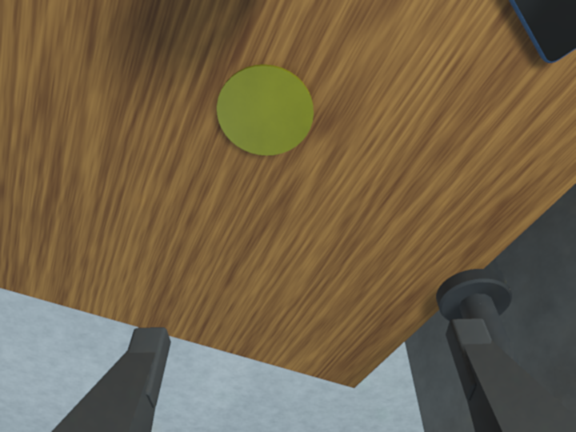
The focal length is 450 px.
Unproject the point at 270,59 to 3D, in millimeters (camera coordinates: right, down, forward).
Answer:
(-15, -139, 396)

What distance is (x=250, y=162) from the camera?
46.5 cm

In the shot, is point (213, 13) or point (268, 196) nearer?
point (213, 13)

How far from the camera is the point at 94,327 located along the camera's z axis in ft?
6.529

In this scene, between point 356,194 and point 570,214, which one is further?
point 570,214

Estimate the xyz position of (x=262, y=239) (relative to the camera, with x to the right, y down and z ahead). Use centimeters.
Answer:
(-3.1, 2.8, 53.2)

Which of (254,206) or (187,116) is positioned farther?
(254,206)

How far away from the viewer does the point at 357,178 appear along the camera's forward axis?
1.555 ft

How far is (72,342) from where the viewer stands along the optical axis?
2.066m

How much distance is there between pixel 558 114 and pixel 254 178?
0.998ft

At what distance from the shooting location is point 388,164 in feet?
1.518

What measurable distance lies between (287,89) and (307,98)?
0.021m

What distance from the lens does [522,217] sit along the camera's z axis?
503 mm

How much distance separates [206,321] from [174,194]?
22.3 cm

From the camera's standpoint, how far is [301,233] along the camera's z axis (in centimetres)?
52.4

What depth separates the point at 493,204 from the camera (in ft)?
1.615

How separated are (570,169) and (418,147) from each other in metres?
0.162

